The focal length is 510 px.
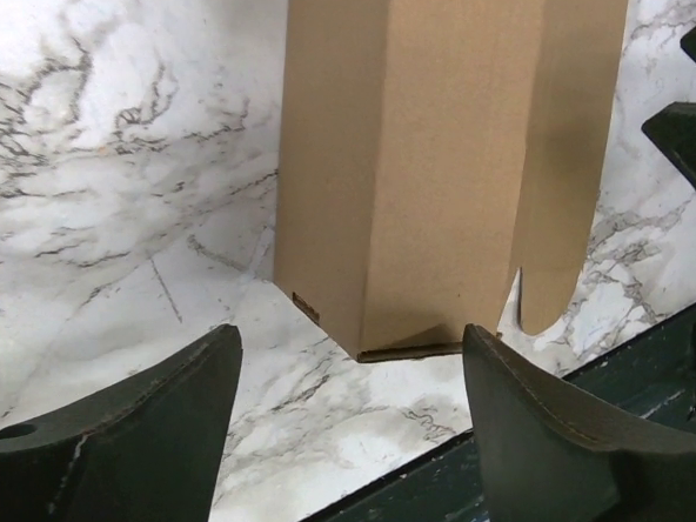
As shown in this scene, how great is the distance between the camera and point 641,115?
0.299 metres

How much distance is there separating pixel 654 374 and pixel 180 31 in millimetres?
372

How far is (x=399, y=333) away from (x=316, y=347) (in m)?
0.098

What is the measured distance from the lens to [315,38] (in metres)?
0.172

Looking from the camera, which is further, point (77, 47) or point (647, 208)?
point (647, 208)

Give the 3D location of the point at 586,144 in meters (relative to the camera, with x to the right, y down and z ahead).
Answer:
(0.135, -0.066, 0.283)

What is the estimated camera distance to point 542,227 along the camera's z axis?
282 mm

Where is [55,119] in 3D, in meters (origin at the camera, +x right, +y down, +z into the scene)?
(-0.098, -0.048, 0.177)

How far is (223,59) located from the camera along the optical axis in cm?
19.5

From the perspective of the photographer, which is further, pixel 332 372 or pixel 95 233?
pixel 332 372

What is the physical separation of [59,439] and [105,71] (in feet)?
0.488

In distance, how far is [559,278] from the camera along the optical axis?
296mm

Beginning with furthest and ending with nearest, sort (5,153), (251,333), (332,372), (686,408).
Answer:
(686,408) > (332,372) > (251,333) > (5,153)

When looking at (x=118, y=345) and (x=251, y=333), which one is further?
(x=251, y=333)

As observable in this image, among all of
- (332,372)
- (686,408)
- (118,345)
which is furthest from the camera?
(686,408)

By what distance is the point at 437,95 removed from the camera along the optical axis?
13.3 centimetres

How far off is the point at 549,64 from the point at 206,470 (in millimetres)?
248

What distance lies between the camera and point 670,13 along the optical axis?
292mm

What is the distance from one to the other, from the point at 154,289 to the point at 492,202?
5.21 inches

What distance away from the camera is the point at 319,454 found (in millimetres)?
250

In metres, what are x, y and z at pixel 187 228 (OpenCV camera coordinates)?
(-0.062, -0.012, 0.202)

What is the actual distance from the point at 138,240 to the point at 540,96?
20.6 centimetres

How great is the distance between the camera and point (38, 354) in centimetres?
18.9
